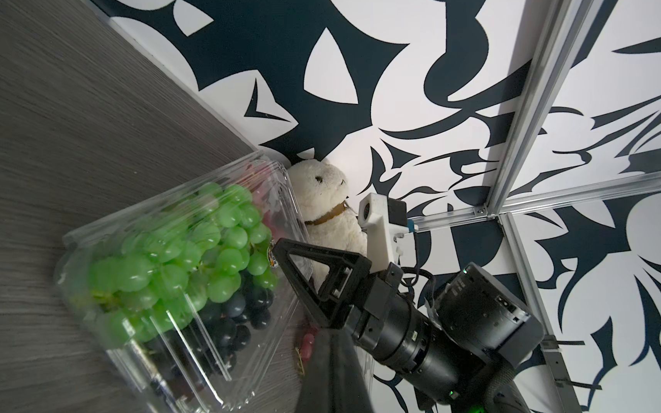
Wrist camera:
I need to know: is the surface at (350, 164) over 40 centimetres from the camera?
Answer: yes
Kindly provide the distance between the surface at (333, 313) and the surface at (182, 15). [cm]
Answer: roughly 30.3 centimetres
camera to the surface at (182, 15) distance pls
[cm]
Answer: roughly 25.5 centimetres
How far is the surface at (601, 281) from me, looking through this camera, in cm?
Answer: roughly 65.2 centimetres
